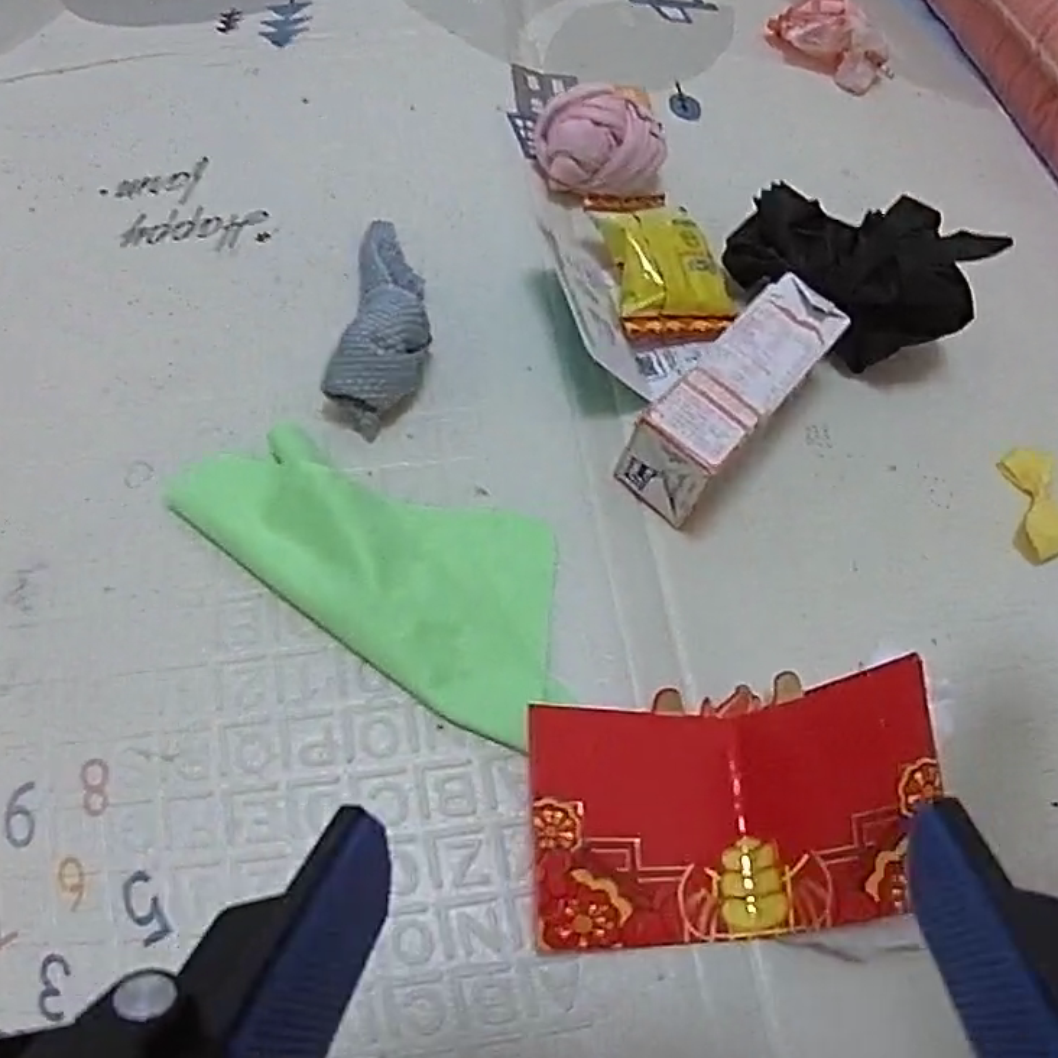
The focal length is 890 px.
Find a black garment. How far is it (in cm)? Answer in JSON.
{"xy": [860, 262], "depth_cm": 39.1}
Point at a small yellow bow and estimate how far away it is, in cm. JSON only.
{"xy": [1044, 508], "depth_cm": 42.3}
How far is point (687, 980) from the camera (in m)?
0.296
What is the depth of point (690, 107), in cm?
51.5
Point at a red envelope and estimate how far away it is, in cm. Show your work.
Position in the image: (737, 811)
Edge pixels: (718, 705), (750, 939)
Size in pixels = sqrt((750 - 718)**2 + (939 - 705)**2) = 236 px
Real size ~ 9.0 cm
Depth = focal length * real size / size in pixels = 890 * 9.0 / 236 = 33.9 cm
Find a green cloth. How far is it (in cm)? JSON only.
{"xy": [398, 580], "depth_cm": 33.4}
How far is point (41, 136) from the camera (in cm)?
40.1
